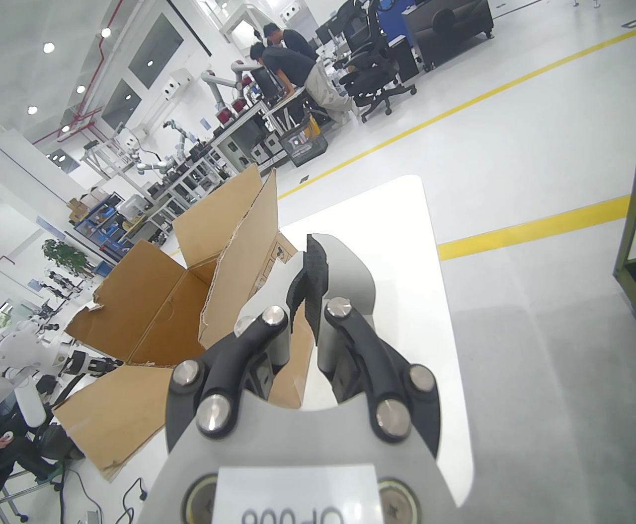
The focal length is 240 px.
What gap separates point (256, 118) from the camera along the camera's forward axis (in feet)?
11.827

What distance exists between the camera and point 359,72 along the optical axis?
8.457 feet

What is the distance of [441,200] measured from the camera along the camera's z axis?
1336mm

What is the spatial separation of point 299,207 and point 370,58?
5.887ft

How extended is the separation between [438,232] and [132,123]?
7.250 m

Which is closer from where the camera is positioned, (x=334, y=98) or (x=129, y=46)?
(x=334, y=98)

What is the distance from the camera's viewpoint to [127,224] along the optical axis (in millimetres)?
4142

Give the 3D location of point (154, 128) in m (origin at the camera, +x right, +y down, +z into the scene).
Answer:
(-3.648, -3.001, 5.533)

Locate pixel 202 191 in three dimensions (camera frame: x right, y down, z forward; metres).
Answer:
(-2.161, -1.282, 4.877)

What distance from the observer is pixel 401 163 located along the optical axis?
1.827m

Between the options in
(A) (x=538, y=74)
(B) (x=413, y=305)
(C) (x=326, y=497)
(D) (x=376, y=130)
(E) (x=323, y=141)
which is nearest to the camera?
(C) (x=326, y=497)

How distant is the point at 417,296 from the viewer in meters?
0.351

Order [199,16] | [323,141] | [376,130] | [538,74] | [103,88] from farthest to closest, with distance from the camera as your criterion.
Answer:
[103,88] > [199,16] > [323,141] > [376,130] > [538,74]

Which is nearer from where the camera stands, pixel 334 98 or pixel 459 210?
pixel 459 210

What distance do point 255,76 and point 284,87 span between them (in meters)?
0.455

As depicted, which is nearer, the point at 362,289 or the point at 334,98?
the point at 362,289

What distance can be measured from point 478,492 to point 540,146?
1570mm

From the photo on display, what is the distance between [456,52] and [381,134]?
1.640 meters

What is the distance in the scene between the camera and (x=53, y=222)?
3.413 m

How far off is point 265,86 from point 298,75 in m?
0.641

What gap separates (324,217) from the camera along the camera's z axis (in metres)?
0.671

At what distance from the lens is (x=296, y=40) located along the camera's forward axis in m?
2.403

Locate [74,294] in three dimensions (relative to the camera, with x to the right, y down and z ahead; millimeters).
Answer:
(-4343, 748, 4251)
